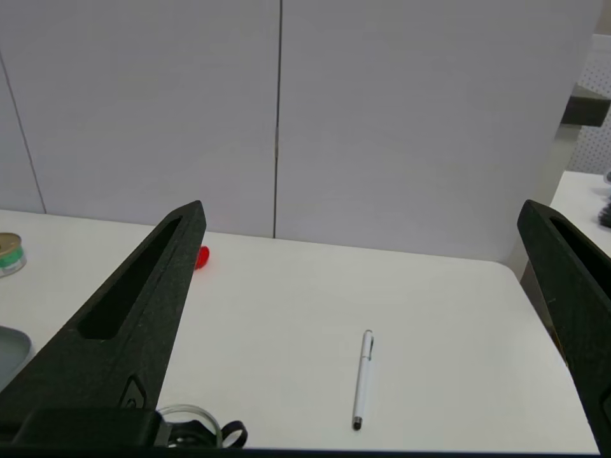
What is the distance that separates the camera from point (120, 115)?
636mm

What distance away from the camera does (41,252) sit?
638 mm

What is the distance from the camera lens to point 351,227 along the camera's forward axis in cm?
68.5

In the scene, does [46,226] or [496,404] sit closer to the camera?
[496,404]

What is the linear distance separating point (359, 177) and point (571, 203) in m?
0.614

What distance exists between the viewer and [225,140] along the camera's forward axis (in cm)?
63.4

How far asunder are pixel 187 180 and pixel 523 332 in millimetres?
548

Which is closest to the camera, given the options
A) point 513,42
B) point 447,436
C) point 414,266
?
point 447,436

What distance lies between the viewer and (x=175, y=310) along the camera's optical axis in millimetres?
98

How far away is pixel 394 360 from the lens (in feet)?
1.586

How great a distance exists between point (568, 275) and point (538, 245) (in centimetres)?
1.6

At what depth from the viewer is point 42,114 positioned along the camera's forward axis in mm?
652

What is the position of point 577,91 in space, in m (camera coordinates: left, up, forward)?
(-0.403, 0.203, 0.589)

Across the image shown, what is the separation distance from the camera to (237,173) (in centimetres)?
66.0

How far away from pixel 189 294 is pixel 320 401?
9.56 inches

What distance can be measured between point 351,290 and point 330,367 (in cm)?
15.0

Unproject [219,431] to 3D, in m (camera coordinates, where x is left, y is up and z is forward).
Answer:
(0.071, -0.168, 0.344)

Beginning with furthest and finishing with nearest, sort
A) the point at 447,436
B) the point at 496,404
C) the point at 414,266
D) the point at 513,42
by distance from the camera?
the point at 414,266
the point at 513,42
the point at 496,404
the point at 447,436

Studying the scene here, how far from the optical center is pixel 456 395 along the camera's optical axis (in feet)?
1.452

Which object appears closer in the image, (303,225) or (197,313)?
(197,313)

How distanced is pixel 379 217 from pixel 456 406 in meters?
0.318

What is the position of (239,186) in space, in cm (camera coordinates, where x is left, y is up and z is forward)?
(10.5, 6.8, 67.2)

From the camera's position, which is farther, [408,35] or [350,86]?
[350,86]
